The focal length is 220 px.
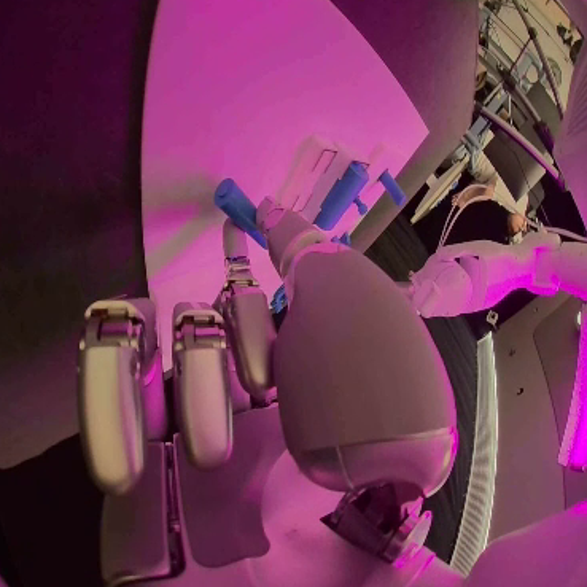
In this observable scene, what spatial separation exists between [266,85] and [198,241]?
3.76 inches

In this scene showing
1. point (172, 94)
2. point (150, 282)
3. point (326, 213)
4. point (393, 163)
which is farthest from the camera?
point (393, 163)

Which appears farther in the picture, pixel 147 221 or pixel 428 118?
pixel 428 118

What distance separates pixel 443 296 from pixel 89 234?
1.481ft

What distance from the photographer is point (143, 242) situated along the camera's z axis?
10.7cm

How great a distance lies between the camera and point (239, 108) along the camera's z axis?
0.09m

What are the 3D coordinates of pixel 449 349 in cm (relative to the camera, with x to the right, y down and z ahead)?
(149.4, 44.0, 173.3)

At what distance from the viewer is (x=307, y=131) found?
0.430 ft

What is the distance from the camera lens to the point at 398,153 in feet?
0.86

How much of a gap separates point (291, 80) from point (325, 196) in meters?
0.10

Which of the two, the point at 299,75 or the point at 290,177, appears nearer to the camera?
the point at 299,75

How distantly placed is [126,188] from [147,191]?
11mm

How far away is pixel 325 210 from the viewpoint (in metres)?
0.19

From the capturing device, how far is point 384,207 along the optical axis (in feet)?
1.52

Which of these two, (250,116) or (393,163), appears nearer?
(250,116)

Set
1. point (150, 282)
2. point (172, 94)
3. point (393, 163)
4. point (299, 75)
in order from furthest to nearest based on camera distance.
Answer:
point (393, 163), point (150, 282), point (299, 75), point (172, 94)

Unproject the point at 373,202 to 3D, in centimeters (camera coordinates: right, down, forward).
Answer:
(14.4, -12.9, 35.7)

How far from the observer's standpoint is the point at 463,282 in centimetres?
32.1

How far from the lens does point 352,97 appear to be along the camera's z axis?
12.9 centimetres

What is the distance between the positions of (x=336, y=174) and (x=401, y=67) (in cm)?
10.1

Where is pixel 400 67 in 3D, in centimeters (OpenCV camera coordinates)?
(9.4, -15.2, 13.0)

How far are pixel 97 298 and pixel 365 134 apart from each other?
0.25 metres

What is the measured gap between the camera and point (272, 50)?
7.4cm
